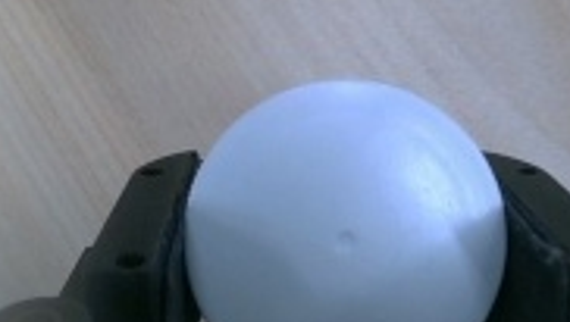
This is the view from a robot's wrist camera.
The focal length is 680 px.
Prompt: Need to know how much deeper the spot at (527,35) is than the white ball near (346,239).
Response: 6.0 cm.

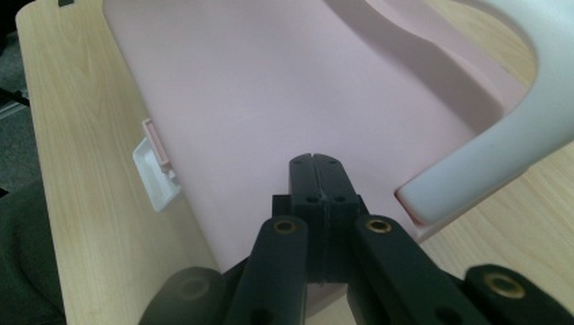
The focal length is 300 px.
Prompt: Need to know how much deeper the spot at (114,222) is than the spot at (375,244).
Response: 21.2 cm.

